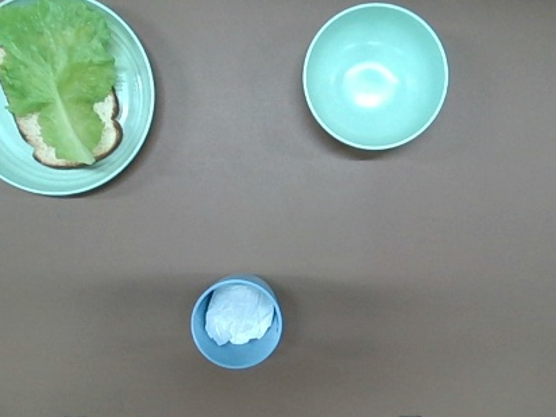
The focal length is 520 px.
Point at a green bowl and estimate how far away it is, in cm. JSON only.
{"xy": [374, 64], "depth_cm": 52.6}
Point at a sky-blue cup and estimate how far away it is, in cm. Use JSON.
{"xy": [234, 356], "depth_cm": 48.4}
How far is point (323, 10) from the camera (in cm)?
53.1
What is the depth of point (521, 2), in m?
0.532
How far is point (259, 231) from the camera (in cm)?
55.0
